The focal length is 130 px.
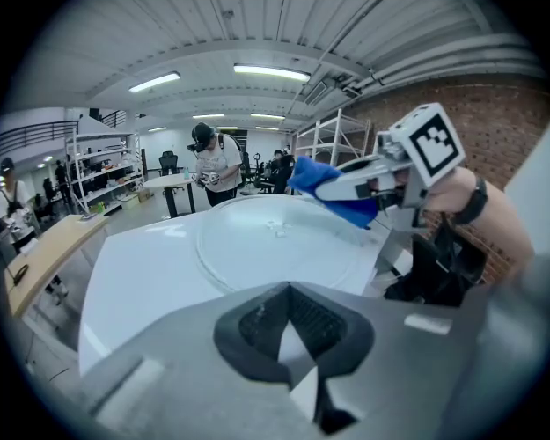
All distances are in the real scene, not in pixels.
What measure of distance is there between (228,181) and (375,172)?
1.51 metres

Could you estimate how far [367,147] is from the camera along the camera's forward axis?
1734 mm

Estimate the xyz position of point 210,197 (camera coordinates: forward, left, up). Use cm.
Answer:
(157.7, 81.3, 28.0)

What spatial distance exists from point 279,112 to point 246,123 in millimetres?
1410

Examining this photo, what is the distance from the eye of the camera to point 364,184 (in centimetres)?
13.8

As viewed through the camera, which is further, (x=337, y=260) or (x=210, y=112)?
(x=210, y=112)

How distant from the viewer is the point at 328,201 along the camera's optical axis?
187mm

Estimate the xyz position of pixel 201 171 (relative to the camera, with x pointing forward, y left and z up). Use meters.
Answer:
(1.288, 0.794, 0.523)

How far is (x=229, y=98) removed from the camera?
2917mm

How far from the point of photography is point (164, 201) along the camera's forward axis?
9.057 ft

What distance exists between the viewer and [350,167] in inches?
7.34

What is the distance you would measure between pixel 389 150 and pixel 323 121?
4.61 m

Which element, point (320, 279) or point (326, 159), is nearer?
point (320, 279)

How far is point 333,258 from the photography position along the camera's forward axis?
6.13 inches

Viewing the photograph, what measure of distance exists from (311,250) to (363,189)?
0.340 feet

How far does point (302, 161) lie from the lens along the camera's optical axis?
0.568 ft

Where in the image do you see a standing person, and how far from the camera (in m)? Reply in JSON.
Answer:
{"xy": [211, 166], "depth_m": 1.264}
